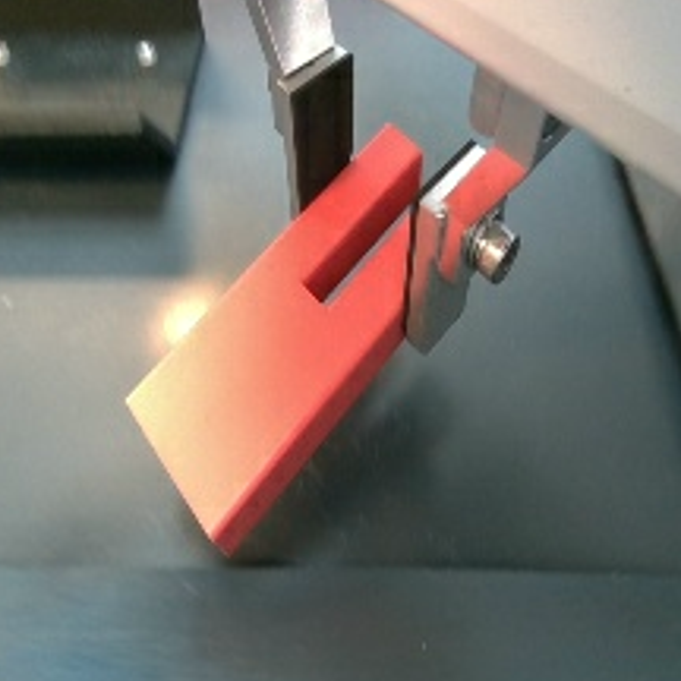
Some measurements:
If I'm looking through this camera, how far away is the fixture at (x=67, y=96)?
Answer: 245 millimetres
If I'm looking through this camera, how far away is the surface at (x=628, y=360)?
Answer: 180 millimetres
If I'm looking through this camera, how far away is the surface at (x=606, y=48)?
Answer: 63 millimetres
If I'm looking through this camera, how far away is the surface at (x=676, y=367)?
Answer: 179 millimetres
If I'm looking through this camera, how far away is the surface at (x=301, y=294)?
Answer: 139 millimetres
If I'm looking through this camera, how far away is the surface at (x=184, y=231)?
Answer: 214 millimetres
